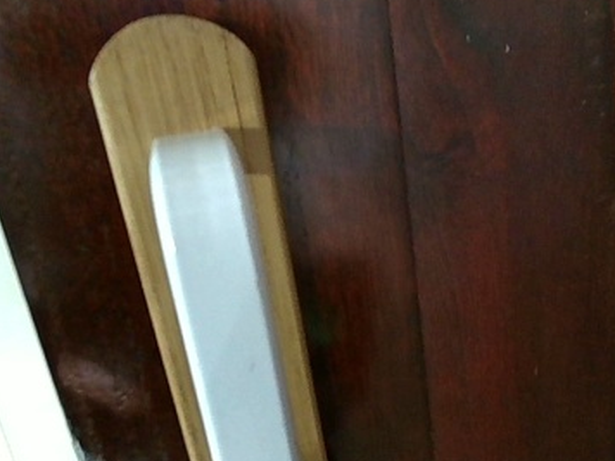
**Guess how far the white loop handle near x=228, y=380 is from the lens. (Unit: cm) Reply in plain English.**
The range from the camera to the white loop handle near x=228, y=380 is 11.5 centimeters.

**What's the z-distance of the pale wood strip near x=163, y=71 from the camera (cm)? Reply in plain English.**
The pale wood strip near x=163, y=71 appears at a camera distance of 13.7 centimeters.

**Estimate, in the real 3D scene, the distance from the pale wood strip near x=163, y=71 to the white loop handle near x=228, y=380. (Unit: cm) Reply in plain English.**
distance from the pale wood strip near x=163, y=71 to the white loop handle near x=228, y=380 is roughly 6.3 centimeters

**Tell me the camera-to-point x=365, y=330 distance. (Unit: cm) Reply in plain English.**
The camera is separated from point x=365, y=330 by 23.1 centimeters.

